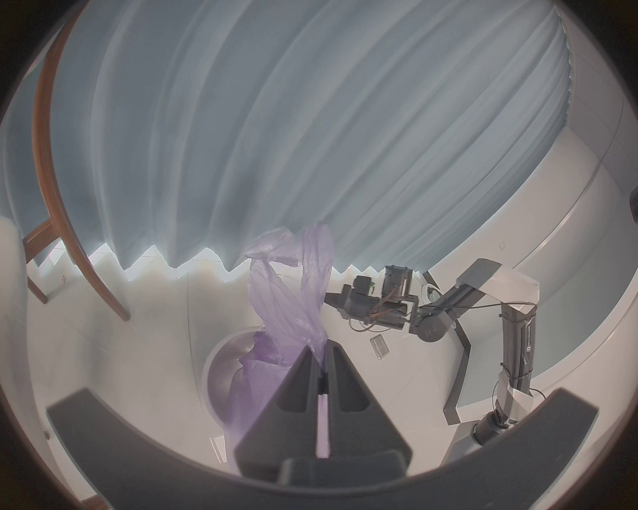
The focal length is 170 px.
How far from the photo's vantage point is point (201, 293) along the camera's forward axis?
1.702 ft

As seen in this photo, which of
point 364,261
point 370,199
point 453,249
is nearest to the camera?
point 370,199

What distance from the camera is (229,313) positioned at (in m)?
0.537

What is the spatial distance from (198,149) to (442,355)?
1831 millimetres

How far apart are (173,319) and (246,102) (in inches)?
24.08

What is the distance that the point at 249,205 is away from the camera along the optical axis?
45.7 cm

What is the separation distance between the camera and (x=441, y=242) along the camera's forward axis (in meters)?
1.266

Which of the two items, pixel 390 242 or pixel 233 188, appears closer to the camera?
pixel 233 188

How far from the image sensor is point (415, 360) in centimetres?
91.2

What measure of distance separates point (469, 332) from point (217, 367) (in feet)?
7.433

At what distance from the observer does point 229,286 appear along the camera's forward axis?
23.73 inches

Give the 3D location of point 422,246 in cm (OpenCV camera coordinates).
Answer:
(76.3, -7.1, 115.7)

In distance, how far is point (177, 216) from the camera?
1.191 ft

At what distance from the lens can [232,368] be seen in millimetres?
282

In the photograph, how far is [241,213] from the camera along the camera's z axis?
1.586ft

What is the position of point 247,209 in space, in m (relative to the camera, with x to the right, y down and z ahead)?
(-0.208, -0.133, 0.469)

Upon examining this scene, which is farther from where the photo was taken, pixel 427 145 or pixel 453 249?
pixel 453 249

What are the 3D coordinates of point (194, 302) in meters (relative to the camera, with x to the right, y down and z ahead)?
(-0.411, 0.156, 0.484)

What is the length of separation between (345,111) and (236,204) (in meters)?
0.393

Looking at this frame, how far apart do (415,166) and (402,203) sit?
0.668 feet

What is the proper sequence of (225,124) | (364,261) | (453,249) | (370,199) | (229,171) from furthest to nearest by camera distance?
(453,249), (364,261), (370,199), (229,171), (225,124)

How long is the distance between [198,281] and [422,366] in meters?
1.320

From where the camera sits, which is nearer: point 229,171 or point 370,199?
point 229,171
